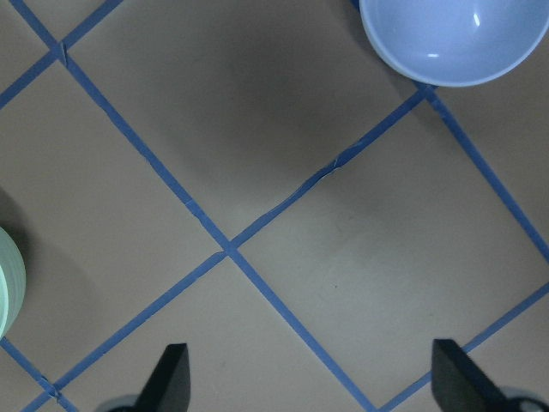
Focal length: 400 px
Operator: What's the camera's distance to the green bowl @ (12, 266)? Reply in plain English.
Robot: Looks like 35.0 cm.
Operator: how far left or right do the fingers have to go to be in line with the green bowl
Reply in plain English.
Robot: Looks like 24.7 cm left.
